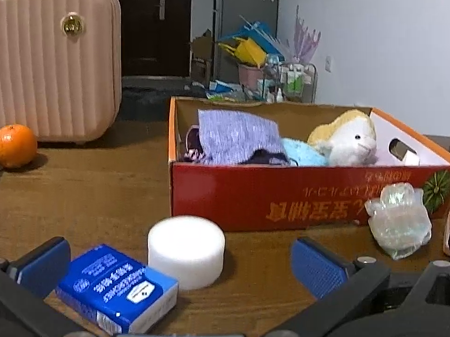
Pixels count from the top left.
Tell which is farther away: the purple knit cloth at <231, 136> or the white foam cylinder at <184, 245>. the purple knit cloth
Estimate how far the pink ribbed suitcase at <30, 51> lies from the orange at <15, 143> in the physical scene. Use inches. 5.1 inches
Not the length, the width: how wide is the white foam cylinder at <184, 245> in inches? 2.2 inches
